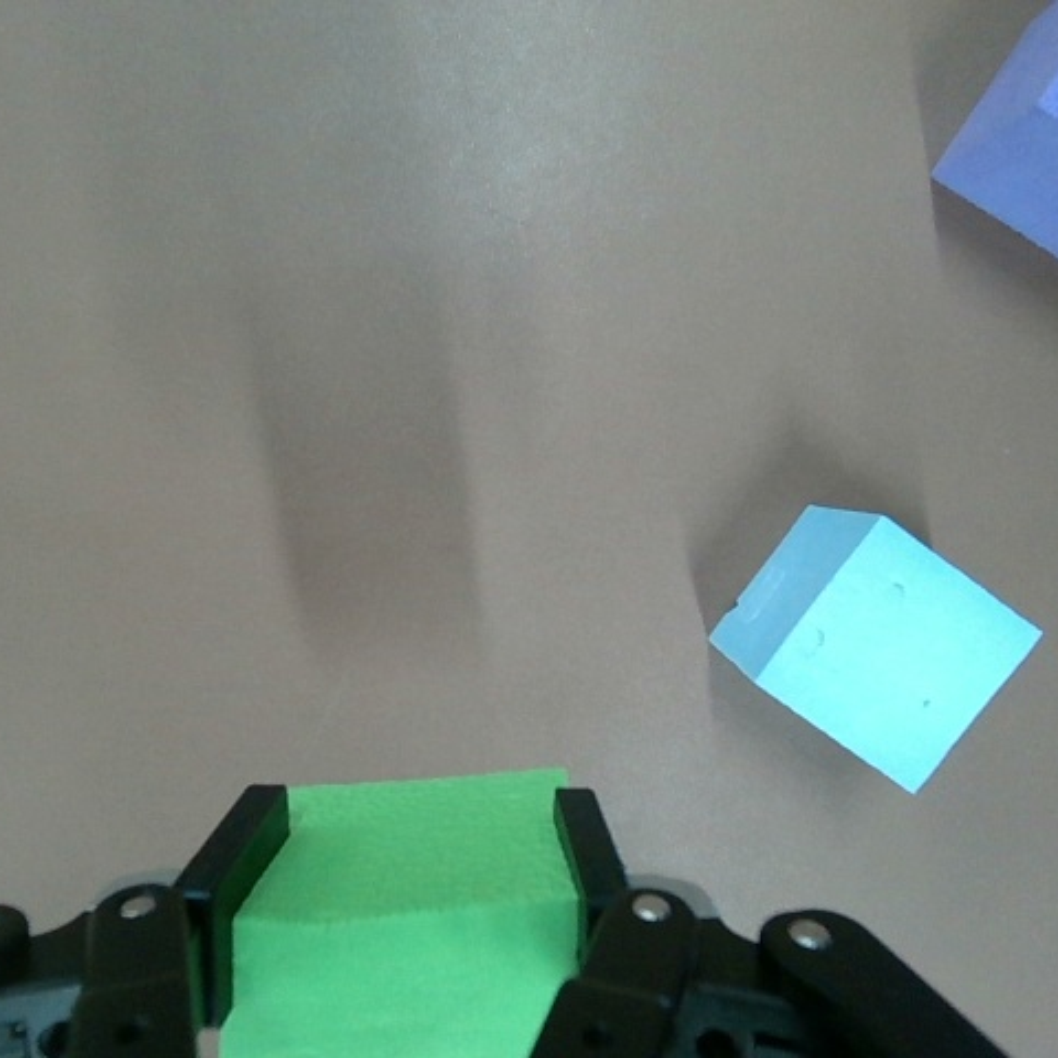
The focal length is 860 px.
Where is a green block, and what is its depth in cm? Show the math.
Position in the image: (389, 904)
Opposite edges: (236, 913), (585, 913)
Size in the image = 585 - 236 = 349 px
Physical size ≈ 5.2 cm
Depth = focal length * physical size / size in the image = 860 * 5.2 / 349 = 12.8 cm
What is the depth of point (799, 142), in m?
0.294
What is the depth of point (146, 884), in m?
0.121
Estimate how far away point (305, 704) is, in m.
0.320
